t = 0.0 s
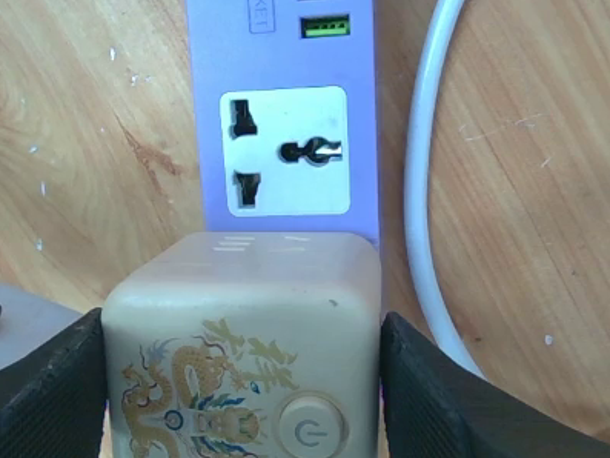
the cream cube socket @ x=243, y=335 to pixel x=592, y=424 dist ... 14 centimeters.
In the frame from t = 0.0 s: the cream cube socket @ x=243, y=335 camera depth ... 13 centimeters.
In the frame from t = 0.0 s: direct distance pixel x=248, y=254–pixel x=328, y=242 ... 2 centimeters.
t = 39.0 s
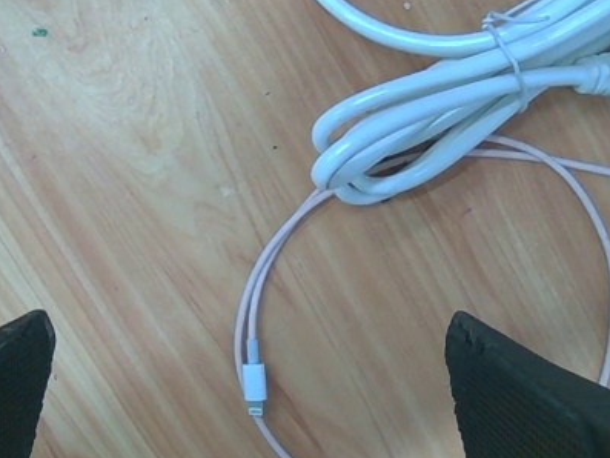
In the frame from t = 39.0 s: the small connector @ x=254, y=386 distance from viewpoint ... 26 centimeters.
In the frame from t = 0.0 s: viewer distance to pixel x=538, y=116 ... 19 centimeters.
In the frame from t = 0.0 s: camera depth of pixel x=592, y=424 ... 21 centimeters.
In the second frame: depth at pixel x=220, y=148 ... 26 centimeters.
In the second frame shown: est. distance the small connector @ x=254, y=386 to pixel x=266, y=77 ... 12 centimeters.
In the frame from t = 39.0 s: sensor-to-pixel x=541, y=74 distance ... 23 centimeters.
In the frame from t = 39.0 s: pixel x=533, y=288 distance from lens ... 27 centimeters.
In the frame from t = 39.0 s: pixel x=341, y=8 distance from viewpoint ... 25 centimeters.
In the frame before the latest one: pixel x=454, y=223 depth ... 21 centimeters.
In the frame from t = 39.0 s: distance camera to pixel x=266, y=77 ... 26 centimeters.
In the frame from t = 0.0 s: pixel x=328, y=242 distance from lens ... 16 centimeters.
